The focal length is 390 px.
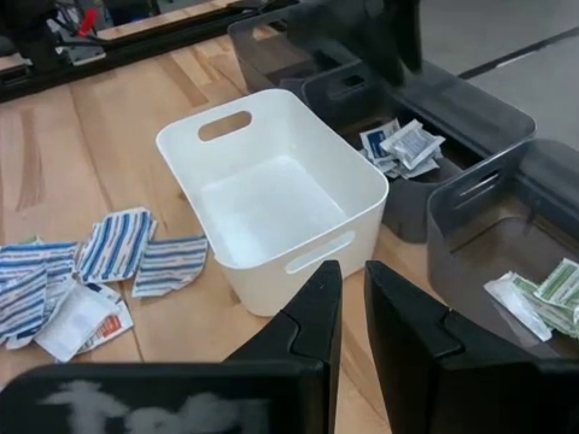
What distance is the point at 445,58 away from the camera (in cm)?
233.5

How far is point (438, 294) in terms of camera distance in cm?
30.9

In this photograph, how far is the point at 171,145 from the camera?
0.374m

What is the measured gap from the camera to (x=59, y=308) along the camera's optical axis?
13.23 inches

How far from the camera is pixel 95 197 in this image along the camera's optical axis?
17.52 inches

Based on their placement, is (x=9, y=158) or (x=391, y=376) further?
(x=9, y=158)

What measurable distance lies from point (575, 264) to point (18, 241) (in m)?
0.516

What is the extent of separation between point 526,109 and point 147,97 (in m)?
2.000

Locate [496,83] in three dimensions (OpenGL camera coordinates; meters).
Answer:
(1.169, 0.753, -2.099)

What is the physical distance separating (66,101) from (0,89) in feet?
0.347

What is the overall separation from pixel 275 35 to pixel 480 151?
13.80 inches

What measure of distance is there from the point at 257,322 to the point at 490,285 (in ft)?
0.608

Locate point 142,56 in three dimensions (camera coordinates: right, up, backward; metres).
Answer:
(-0.244, 0.271, -0.676)

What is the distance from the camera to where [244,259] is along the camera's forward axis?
14.07 inches

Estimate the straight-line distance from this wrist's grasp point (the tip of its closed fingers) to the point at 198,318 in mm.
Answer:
242

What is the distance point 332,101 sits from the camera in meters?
0.431

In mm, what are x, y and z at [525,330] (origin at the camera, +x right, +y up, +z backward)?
(170, -82, -266)

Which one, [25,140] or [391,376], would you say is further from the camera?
[25,140]

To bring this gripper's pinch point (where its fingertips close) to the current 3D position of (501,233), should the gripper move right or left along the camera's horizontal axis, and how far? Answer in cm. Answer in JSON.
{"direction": "right", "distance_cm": 17.0}

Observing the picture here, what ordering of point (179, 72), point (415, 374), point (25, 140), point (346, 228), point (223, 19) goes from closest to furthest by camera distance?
point (415, 374) → point (346, 228) → point (25, 140) → point (179, 72) → point (223, 19)

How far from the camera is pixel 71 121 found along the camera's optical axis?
564 mm

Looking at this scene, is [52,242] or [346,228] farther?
[52,242]

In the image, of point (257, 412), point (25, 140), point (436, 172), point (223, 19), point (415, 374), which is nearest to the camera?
point (257, 412)

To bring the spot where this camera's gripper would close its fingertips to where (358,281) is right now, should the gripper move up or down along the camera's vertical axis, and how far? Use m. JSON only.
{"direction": "down", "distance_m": 0.035}

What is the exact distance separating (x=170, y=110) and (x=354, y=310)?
0.396 meters

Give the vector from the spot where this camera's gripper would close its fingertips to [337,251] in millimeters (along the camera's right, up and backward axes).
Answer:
(15, -7, -176)

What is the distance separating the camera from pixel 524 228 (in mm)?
334
